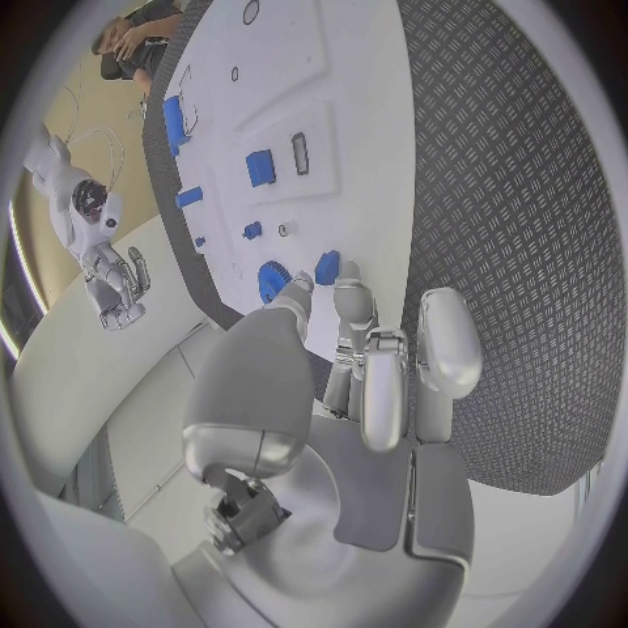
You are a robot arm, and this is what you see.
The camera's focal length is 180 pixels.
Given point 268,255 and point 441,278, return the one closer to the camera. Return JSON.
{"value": "point 441,278"}

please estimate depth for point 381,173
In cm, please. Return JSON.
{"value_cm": 9.0}

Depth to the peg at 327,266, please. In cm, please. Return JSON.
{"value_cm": 13.0}

